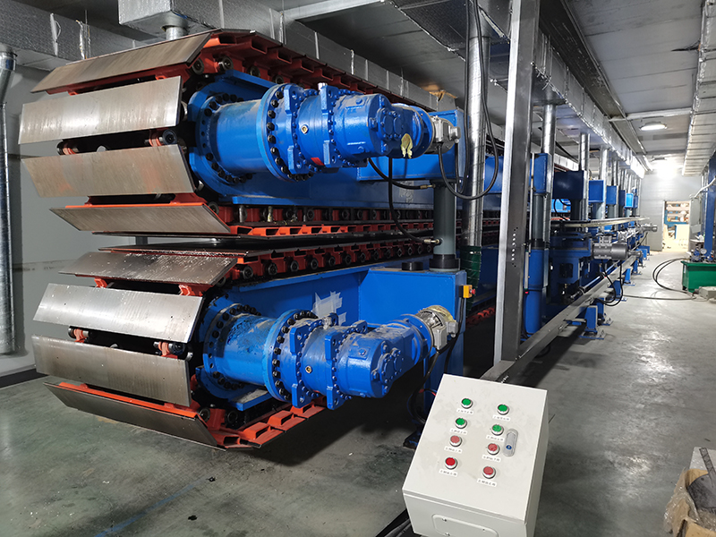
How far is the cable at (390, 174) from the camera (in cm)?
332.7
